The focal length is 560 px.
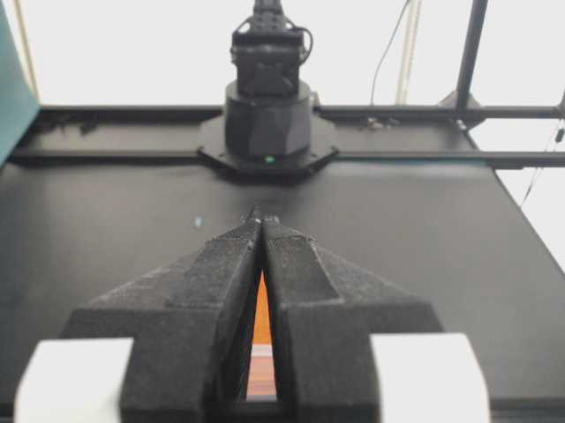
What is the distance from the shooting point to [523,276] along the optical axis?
0.545m

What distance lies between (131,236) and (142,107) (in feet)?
1.171

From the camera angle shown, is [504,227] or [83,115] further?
[83,115]

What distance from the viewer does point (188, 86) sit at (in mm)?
1208

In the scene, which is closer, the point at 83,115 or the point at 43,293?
the point at 43,293

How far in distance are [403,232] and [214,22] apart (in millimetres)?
709

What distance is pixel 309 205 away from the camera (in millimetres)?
655

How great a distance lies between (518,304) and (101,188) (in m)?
0.482

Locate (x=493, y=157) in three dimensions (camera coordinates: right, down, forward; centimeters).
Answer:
(30.0, -6.9, 76.1)

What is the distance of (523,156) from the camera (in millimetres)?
766

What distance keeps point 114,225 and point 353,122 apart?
434 mm

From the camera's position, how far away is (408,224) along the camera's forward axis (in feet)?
2.042

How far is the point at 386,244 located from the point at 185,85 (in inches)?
29.59

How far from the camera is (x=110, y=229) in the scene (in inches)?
23.93

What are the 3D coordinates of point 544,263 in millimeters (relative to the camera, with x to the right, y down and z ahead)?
(274, 57, 564)

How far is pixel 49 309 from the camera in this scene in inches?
19.53

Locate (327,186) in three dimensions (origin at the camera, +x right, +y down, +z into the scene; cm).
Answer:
(6.8, -2.7, 69.7)

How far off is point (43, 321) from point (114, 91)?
81.5cm

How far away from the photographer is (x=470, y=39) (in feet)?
2.807

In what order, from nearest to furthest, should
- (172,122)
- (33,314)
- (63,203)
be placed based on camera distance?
1. (33,314)
2. (63,203)
3. (172,122)

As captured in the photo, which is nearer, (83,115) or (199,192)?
(199,192)

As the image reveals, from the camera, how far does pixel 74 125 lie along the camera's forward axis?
86.7cm

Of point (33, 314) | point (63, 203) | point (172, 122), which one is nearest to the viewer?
point (33, 314)
